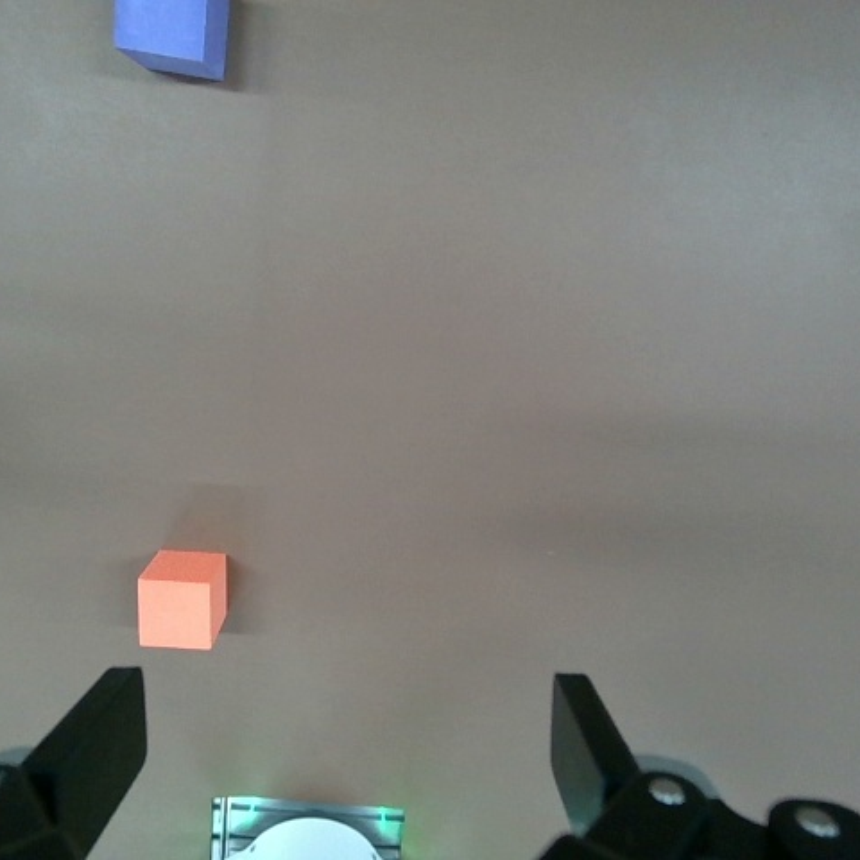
Query: Before the grasp: does the orange block fit within a 5.8 centimeters grip aperture?
Options: No | Yes
Result: No
Query: depth of the orange block
Options: 57.3 centimeters | 123.5 centimeters
Result: 57.3 centimeters
